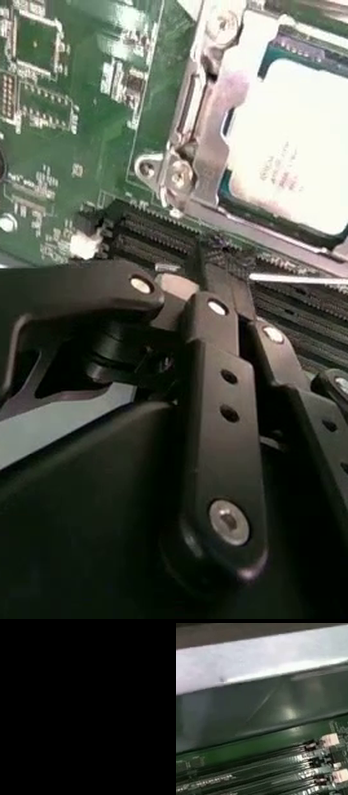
The image puts the spot at (244, 761) at a depth of 0.19m.
The spot at (240, 738) sits 0.20m from the camera.
The spot at (209, 753) is at a depth of 0.19m.
